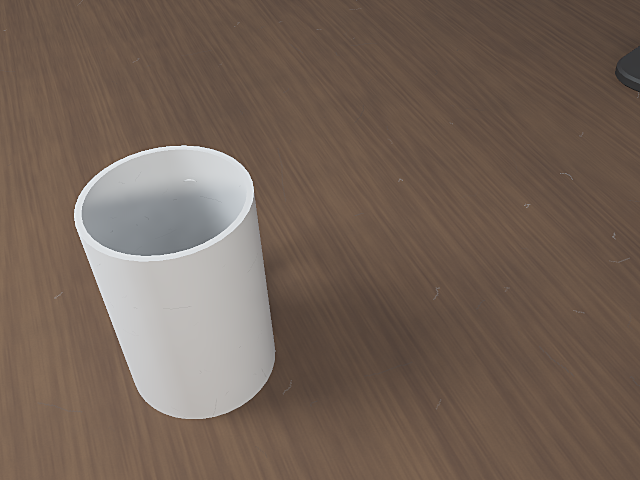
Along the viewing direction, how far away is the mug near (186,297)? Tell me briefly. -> From the lens, the mug near (186,297) is about 286 millimetres away.
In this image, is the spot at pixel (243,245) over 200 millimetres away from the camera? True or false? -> True
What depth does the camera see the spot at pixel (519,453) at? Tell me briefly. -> The range from the camera to the spot at pixel (519,453) is 326 millimetres.
